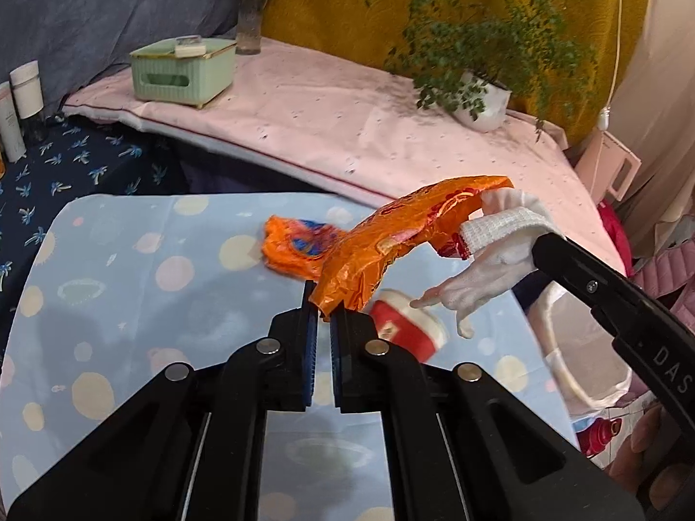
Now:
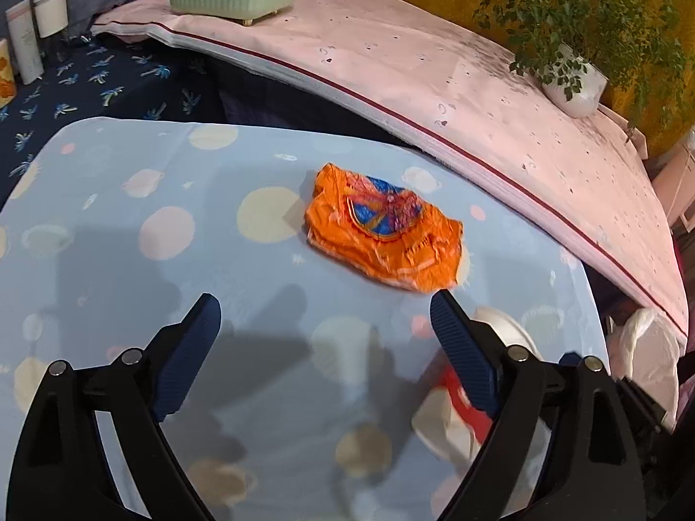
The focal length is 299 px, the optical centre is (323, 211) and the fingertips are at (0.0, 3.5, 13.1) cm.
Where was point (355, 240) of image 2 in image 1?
[295, 260]
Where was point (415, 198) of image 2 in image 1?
[333, 229]
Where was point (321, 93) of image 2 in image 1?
[260, 163]
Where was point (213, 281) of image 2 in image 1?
[213, 299]
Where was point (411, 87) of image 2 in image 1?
[327, 149]
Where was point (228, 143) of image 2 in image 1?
[203, 208]
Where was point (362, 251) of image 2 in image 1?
[301, 266]
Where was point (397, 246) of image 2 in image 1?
[322, 260]
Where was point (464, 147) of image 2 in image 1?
[368, 186]
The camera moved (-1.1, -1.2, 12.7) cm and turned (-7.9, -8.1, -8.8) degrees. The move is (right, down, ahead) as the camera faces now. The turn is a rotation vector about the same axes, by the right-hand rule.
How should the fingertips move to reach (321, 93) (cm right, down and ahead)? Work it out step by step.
Match in image 1: (260, 163)
Lens distortion: too large to triangulate
Estimated depth ≈ 31.5 cm
Right of the camera ≈ -0.2 cm
Down from the camera ≈ -13.1 cm
Offset = (right, down, depth) - fingertips = (-0.2, -13.1, 31.5) - (0.0, 3.5, 13.1) = (-0.2, -16.6, 18.4) cm
Is that point where the fingertips would close? no
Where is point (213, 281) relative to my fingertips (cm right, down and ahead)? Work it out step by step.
Match in image 1: (213, 299)
Lens distortion: too large to triangulate
Estimated depth ≈ 18.6 cm
Right of the camera ≈ -7.4 cm
Down from the camera ≈ 4.7 cm
Offset = (right, down, depth) - fingertips = (-7.4, 4.7, 18.6) - (0.0, 3.5, 13.1) = (-7.4, 1.2, 5.5) cm
Is that point where the fingertips would close? no
